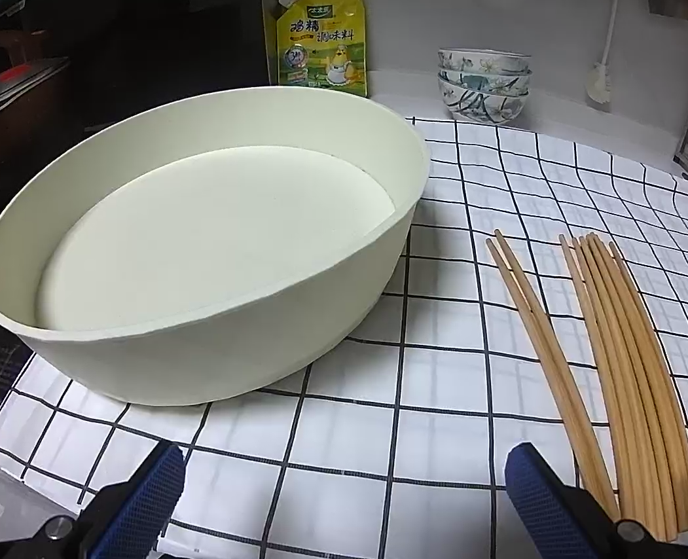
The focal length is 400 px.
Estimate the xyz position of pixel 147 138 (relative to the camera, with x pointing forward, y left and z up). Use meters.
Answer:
(0.324, 0.179, 0.135)

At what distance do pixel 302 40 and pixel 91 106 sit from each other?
36.4 centimetres

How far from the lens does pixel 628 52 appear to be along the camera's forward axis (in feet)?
1.40

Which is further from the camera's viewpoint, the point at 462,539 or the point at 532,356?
the point at 532,356

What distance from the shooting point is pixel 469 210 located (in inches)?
12.59

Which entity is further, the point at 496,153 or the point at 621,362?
the point at 496,153

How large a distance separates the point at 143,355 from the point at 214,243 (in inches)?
5.21

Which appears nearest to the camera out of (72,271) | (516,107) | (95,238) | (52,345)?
(52,345)

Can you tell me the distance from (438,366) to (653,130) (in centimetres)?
62.8

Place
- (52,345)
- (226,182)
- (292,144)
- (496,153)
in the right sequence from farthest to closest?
(496,153)
(292,144)
(226,182)
(52,345)

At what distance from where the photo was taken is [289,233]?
26.0cm

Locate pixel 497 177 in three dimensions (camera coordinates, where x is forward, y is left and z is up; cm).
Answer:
(36.5, -14.8, 10.3)

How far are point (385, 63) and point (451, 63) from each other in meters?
0.15

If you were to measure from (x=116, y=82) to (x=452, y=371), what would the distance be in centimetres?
63.5

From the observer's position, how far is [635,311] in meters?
0.23

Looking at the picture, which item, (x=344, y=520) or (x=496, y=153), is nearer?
(x=344, y=520)

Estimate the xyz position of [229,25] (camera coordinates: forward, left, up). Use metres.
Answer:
(0.447, 0.151, 0.349)

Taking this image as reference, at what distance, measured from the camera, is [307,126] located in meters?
0.33

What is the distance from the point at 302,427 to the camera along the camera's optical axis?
180mm

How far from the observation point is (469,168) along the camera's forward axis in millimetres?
374

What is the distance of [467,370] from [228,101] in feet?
1.00

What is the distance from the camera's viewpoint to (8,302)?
0.579 feet

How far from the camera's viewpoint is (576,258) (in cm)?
27.7
